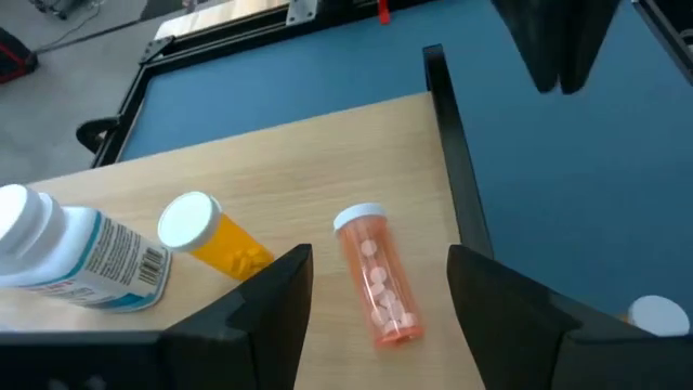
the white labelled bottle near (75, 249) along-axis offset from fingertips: 0.038 m
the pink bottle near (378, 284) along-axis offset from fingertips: 0.041 m
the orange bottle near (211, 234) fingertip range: 0.071 m
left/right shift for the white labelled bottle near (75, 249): left: 0.130 m
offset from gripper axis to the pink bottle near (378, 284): right: 0.003 m, then down: 0.036 m
